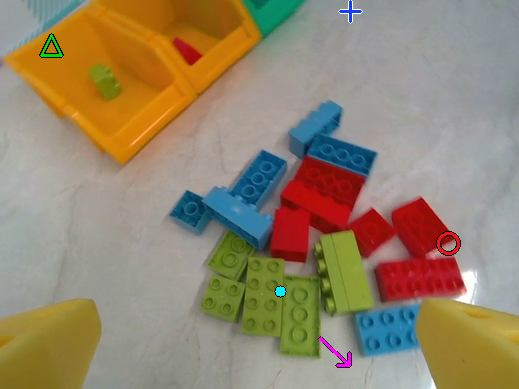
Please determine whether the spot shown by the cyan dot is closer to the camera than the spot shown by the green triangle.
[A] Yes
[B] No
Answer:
[A] Yes
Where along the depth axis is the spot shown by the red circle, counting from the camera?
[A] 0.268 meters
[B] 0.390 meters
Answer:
[A] 0.268 meters
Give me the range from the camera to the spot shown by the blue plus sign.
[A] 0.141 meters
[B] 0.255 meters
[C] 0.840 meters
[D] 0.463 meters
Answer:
[D] 0.463 meters
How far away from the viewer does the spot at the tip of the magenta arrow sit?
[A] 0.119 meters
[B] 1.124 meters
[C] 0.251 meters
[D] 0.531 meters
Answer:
[C] 0.251 meters
